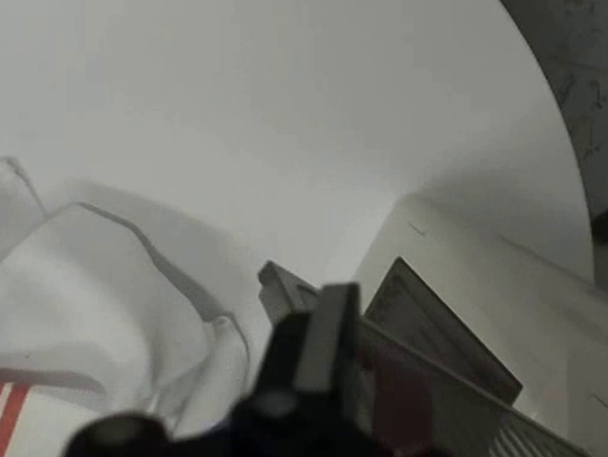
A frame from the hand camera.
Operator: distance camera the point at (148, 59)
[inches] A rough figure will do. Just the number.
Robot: 25
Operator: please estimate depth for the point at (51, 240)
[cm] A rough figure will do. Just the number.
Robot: 61
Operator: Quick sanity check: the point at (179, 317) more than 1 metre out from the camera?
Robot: No.
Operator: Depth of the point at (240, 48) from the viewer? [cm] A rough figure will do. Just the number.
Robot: 65
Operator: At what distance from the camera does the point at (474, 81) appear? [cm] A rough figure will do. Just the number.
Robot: 69
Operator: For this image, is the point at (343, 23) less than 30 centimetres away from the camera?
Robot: No.
